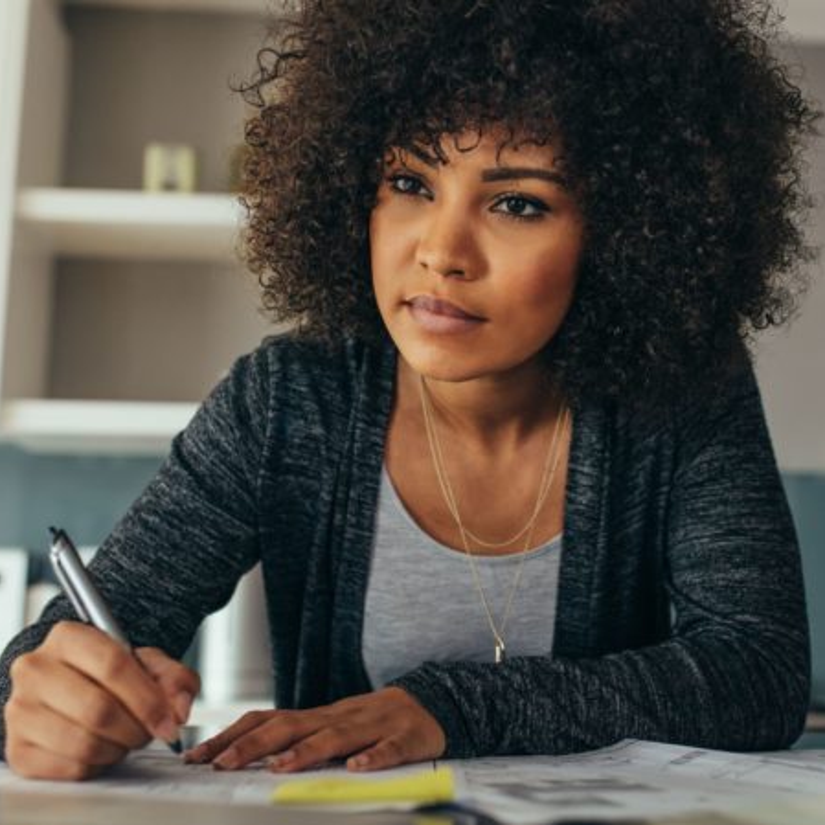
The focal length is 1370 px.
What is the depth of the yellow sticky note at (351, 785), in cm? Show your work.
Edge pixels: (270, 797), (455, 784)
True size ≈ 7.9 cm
Size in pixels = √((455 − 270)² + (797 − 784)²) = 185 px
Depth = focal length × true size ÷ size in pixels = 1370 × 7.9 ÷ 185 = 58.5 cm
